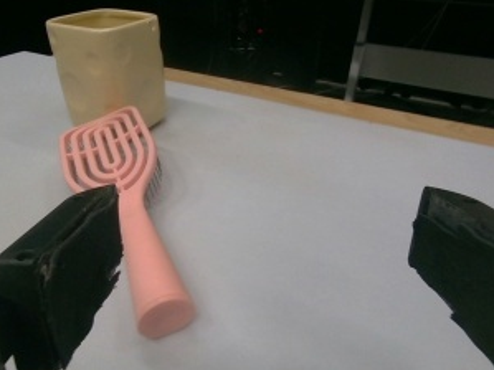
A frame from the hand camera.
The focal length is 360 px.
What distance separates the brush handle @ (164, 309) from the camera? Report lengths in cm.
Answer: around 18.1 cm
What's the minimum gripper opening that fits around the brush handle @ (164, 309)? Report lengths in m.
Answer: around 0.026 m
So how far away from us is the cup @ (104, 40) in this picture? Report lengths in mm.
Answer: around 301 mm
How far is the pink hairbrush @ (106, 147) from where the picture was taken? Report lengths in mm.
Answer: around 291 mm
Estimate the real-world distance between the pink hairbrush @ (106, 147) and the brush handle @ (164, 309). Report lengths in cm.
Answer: around 15.9 cm
